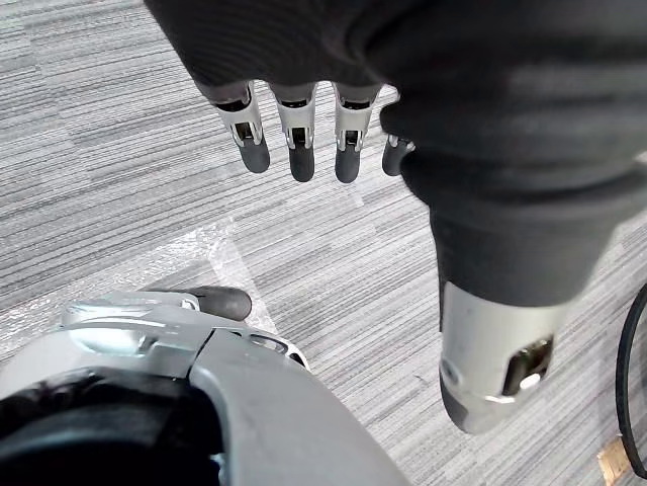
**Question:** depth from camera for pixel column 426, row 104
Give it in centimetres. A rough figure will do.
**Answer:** approx. 5 centimetres

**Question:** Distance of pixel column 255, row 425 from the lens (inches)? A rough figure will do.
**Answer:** approx. 4 inches

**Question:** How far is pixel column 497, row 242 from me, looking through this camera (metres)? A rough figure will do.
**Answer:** approx. 0.06 metres

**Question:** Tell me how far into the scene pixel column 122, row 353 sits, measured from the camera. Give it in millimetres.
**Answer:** approx. 138 millimetres

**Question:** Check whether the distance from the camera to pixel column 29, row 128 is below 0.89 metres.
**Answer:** yes

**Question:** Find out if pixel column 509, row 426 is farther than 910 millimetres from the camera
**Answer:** no

